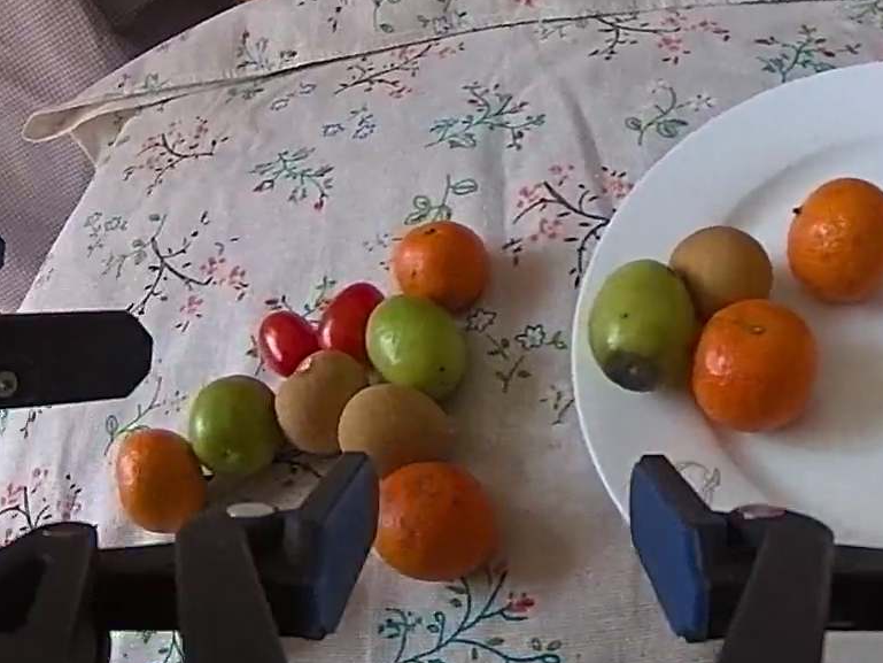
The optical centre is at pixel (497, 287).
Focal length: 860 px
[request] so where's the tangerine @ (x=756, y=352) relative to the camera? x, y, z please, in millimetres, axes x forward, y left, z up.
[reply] (197, -61, -19)
